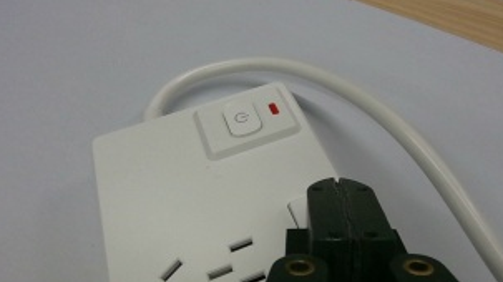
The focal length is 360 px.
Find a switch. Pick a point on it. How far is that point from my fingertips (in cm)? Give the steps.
Where the fingertips would meet: pixel (333, 206), depth ≈ 11.2 cm
Switch: pixel (239, 115), depth ≈ 14.8 cm
Ahead = object depth − fingertip depth = 14.8 − 11.2 = 3.6 cm
Right of the fingertips ≈ -3.5 cm
Down from the fingertips ≈ -3.5 cm
Straight-line distance = √(ahead² + right² + down²) = √(3.6² + (-3.5)² + (-3.5)²) = 6.1 cm
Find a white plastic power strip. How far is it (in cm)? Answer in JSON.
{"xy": [206, 173], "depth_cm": 13.4}
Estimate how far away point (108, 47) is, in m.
0.218
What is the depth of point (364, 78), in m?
0.198
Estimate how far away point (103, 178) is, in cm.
13.5
